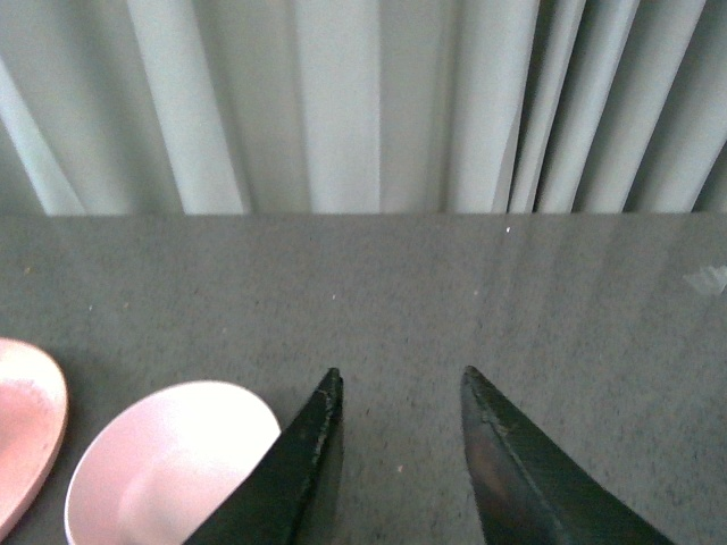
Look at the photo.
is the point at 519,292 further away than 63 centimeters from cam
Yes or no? no
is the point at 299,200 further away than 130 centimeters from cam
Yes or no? no
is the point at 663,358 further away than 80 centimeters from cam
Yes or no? no
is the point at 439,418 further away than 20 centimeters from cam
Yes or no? yes
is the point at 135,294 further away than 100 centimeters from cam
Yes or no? no
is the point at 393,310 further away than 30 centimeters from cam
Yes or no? yes
